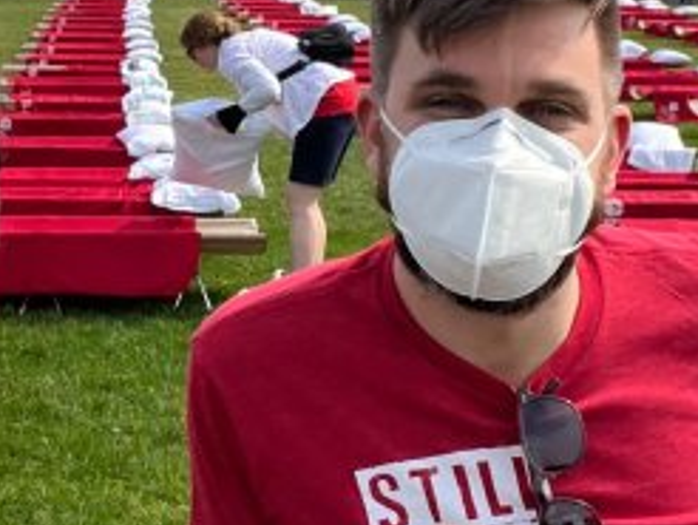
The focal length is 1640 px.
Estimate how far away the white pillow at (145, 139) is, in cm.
1102.3
